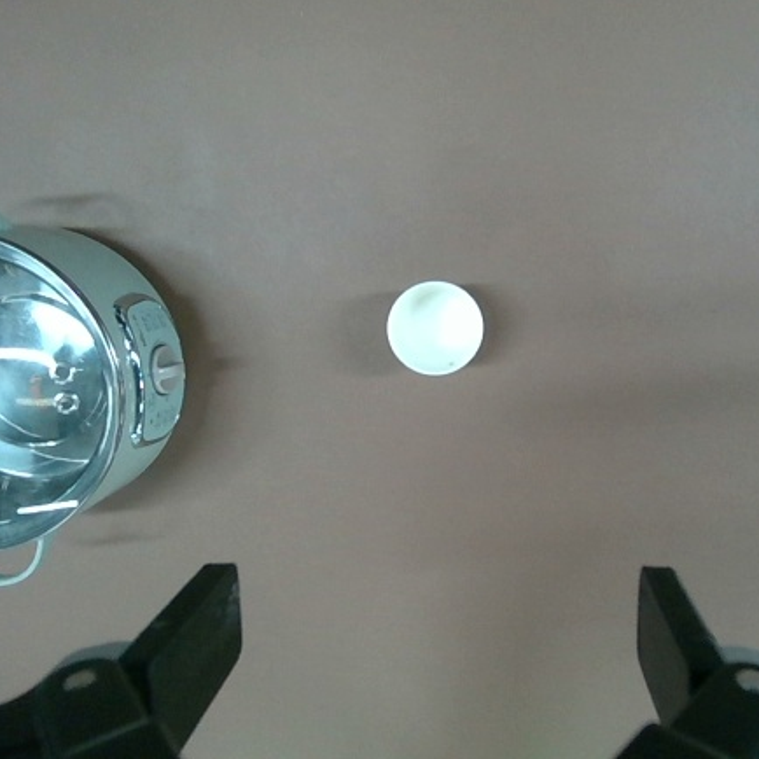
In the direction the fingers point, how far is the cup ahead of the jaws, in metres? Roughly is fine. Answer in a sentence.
The cup lies ahead of the gripper tips, along the gripper axis, by 0.40 m.
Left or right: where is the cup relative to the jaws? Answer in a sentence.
Measured against the claw, the cup lies left.
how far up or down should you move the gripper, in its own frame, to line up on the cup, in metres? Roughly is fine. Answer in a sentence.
In the tool frame, the up-or-down offset from the tool line to the cup is 0.04 m up.
